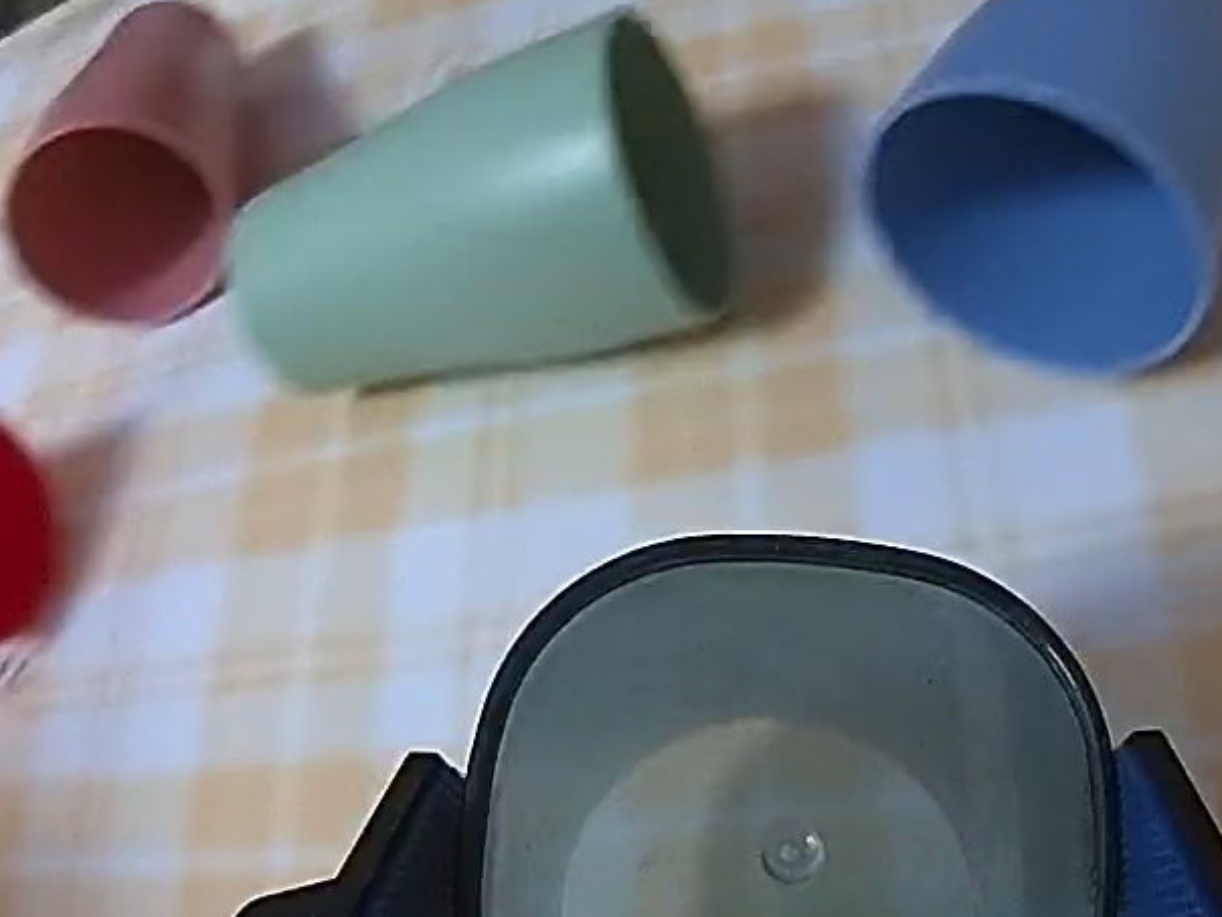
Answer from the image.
In the real world, how long is the green cup @ (533,211)?
Options: 11.8 centimetres | 5.1 centimetres | 7.7 centimetres
11.8 centimetres
How wide do my fingers need to spread to hold the green cup @ (533,211)?
Options: 6.1 centimetres | 3.9 centimetres | 9.6 centimetres | 14.9 centimetres
6.1 centimetres
Please compute the straight-line distance between the blue cup @ (1061,167) and the green cup @ (533,211).
Options: 5.5 centimetres | 11.3 centimetres | 23.2 centimetres
11.3 centimetres
